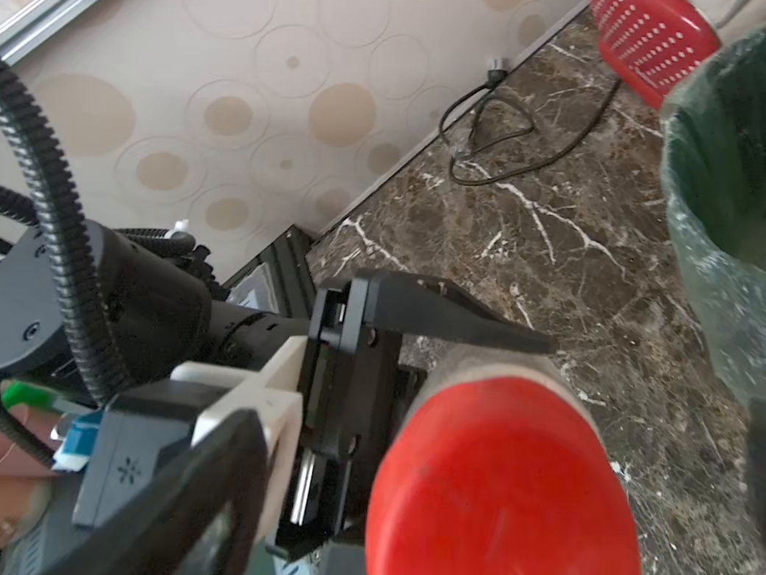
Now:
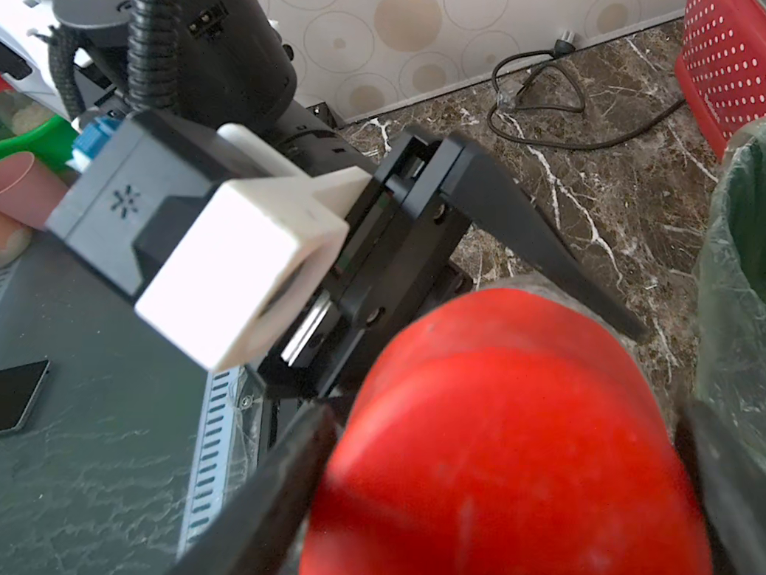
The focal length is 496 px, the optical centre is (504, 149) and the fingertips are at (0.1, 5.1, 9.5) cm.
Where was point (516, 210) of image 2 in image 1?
[434, 305]
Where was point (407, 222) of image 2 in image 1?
[349, 359]
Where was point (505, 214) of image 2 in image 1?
[425, 312]
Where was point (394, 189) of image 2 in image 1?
[328, 338]
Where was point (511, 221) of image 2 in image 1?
[431, 316]
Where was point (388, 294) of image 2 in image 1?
[358, 422]
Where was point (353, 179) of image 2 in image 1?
[293, 351]
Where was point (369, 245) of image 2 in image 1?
[326, 392]
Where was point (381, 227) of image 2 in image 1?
[330, 374]
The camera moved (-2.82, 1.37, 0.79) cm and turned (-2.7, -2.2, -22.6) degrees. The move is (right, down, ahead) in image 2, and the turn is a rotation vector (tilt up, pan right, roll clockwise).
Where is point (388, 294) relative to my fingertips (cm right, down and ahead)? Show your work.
In image 1: (358, 422)
Lens distortion: small, but non-square pixels can throw off triangulation
Depth ≈ 17.4 cm
Right of the camera ≈ -4.1 cm
Down from the camera ≈ 4.8 cm
Offset = (right, down, depth) − fingertips = (-4.1, 4.8, 17.4) − (0.1, 5.1, 9.5) = (-4.2, -0.3, 7.9) cm
Between the fingers? no
